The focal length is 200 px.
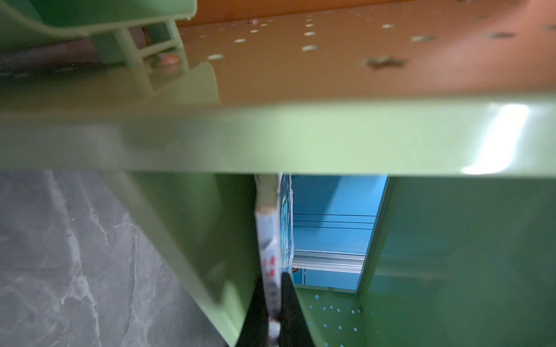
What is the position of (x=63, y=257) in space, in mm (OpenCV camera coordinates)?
(-146, 54, 138)

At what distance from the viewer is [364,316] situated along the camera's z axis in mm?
438

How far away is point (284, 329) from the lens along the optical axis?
6.5 centimetres

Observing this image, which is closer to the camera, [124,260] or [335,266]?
[124,260]

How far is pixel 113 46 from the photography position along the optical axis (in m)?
0.07

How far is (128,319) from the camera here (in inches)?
7.48

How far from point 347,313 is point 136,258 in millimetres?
434

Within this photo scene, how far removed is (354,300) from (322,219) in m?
0.18

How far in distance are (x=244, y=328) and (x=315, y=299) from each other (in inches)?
18.71

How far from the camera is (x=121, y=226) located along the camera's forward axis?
18.0cm

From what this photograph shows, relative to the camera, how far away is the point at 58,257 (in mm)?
135

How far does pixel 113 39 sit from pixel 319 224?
1.769 feet

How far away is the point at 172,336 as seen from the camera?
0.25 meters

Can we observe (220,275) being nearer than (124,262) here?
Yes

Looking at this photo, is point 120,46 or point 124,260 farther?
point 124,260

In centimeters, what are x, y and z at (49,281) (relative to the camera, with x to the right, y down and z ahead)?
(-14.7, 6.5, 13.1)

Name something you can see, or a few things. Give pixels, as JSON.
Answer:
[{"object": "small green cup", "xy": [84, 8]}]

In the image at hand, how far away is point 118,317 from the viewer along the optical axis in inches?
7.07
